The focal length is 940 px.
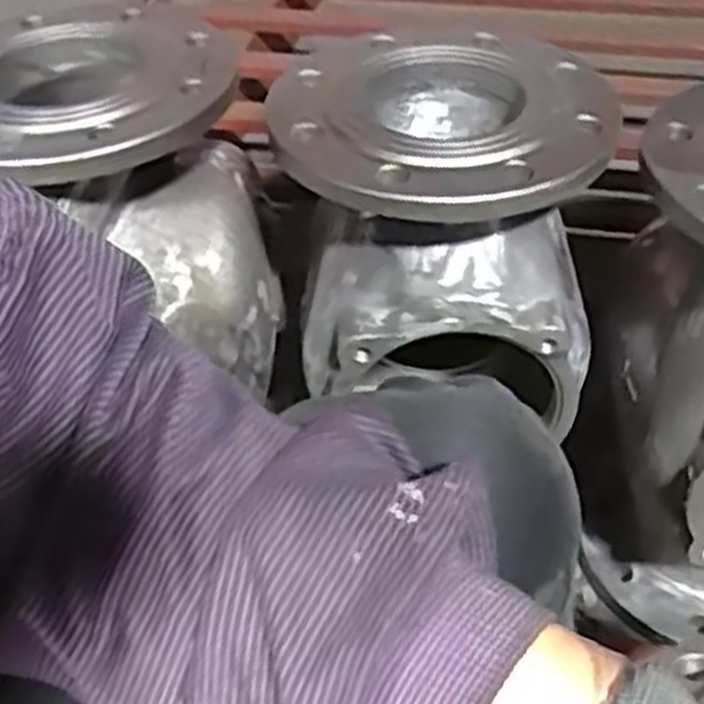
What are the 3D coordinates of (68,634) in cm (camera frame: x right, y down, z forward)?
(-7.1, 7.2, 25.0)

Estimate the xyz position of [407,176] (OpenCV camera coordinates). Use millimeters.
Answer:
(32, -98, 517)

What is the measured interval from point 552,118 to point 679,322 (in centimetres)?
14.6

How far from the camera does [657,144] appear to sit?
1.759ft

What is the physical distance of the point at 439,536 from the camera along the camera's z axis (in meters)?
0.23

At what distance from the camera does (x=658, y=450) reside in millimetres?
567

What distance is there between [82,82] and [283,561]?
0.55 meters

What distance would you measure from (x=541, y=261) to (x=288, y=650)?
1.317ft

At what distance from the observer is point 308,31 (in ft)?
4.45

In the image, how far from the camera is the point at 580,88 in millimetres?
573

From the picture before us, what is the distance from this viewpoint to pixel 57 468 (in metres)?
0.25

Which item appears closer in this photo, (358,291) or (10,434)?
(10,434)

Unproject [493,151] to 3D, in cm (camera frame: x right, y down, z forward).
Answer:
(8.3, -11.6, 53.5)

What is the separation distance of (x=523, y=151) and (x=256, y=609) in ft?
1.22

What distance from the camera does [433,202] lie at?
0.50 m

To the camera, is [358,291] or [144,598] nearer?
[144,598]

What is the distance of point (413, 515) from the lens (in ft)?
0.74

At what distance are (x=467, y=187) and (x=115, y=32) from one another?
31.2 cm

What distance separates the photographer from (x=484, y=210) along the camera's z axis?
50.1 centimetres

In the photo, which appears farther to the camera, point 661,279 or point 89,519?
point 661,279

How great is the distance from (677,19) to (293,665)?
4.600 feet
